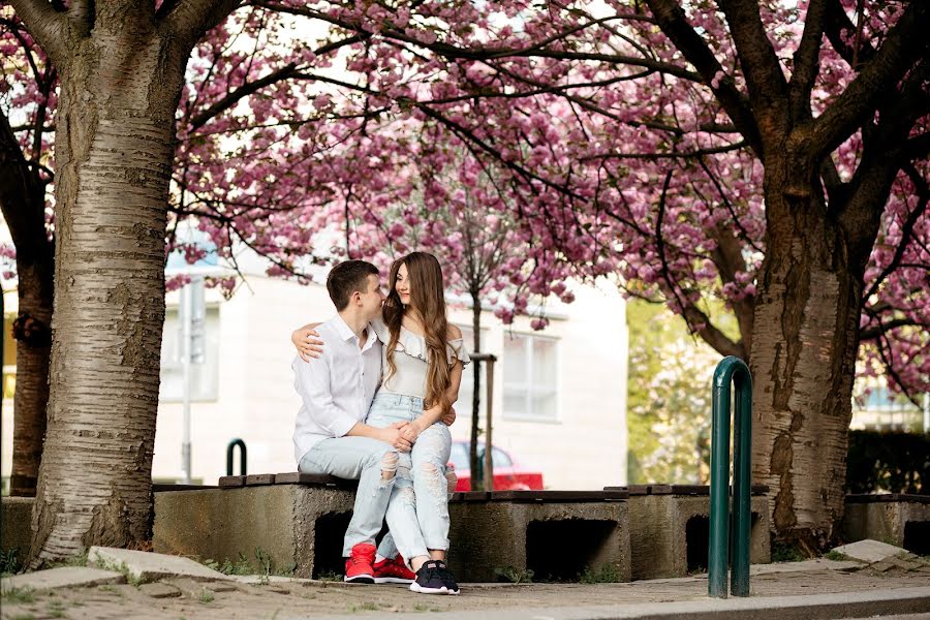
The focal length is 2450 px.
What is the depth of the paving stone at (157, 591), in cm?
984.4
